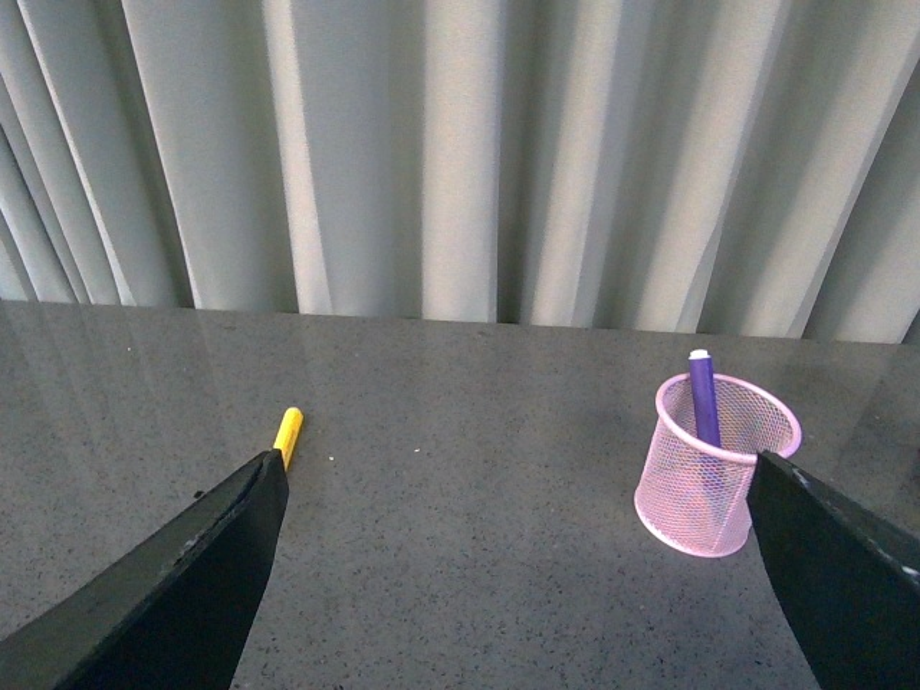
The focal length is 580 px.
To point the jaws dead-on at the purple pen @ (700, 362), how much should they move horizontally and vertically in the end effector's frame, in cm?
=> right: 16, then down: 13
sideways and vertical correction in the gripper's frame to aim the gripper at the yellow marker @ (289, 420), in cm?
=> left: 15, then down: 22
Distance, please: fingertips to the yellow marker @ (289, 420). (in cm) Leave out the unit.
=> 41
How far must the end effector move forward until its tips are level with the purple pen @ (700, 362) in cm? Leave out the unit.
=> 26
